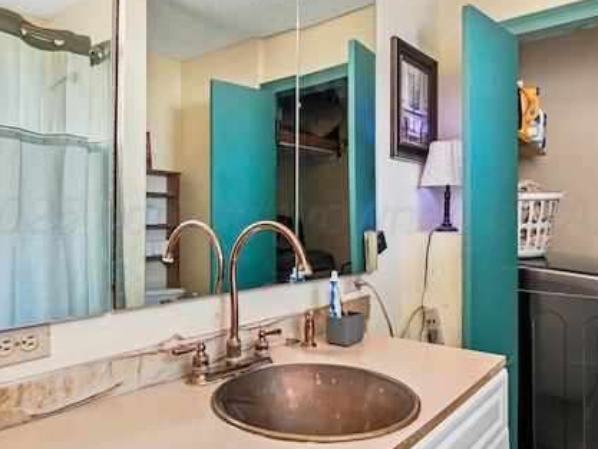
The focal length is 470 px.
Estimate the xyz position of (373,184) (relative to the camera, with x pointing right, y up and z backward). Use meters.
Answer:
(0.30, 0.16, -1.85)

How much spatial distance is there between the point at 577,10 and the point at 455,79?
55 cm

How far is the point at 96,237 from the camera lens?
0.99 m

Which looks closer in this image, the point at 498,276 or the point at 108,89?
the point at 108,89

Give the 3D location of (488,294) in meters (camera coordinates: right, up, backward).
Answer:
(0.75, -0.28, -1.85)

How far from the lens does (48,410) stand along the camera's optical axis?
2.94 ft

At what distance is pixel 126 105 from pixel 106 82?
6 cm

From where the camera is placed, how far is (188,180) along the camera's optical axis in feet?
3.88

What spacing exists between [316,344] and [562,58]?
2671mm

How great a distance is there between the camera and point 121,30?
1036 mm

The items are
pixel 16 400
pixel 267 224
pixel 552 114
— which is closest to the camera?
pixel 16 400

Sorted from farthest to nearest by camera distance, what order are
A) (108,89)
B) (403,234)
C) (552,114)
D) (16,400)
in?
(552,114) → (403,234) → (108,89) → (16,400)

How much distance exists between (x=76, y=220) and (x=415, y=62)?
166 cm

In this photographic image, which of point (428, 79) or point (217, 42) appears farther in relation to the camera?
point (428, 79)

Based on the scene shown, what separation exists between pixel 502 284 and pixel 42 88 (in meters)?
1.78

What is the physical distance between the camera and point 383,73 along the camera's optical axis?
190 cm

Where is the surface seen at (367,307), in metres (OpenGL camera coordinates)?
(0.27, -0.32, -1.82)

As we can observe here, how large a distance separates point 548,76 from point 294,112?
7.53ft

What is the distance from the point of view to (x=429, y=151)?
2.16 meters

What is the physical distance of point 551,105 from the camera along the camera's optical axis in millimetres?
3042

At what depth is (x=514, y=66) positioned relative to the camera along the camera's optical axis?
81.4 inches

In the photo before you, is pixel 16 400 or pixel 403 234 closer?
pixel 16 400

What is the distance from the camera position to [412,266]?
209 cm
